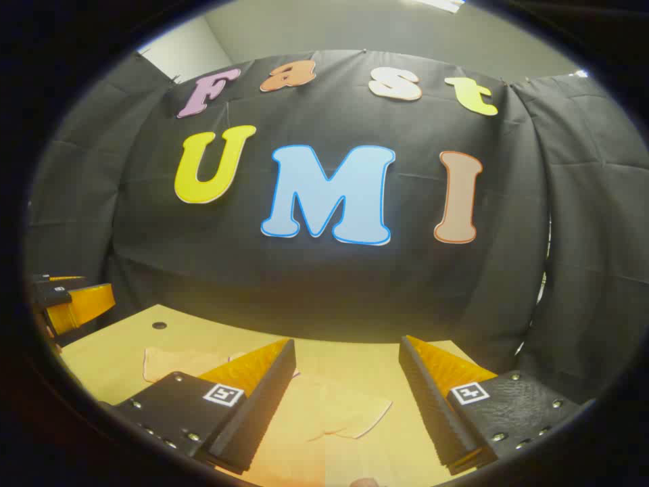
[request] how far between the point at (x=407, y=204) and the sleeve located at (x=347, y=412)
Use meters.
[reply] 0.58 meters.
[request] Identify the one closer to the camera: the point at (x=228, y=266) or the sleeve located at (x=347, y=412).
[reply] The sleeve located at (x=347, y=412).
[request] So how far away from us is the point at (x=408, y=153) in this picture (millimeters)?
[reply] 541 millimeters.
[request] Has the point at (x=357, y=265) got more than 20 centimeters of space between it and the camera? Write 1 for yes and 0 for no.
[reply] 1
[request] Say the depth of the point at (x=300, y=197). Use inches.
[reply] 23 inches.
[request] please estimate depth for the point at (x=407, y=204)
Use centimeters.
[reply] 54 centimeters.
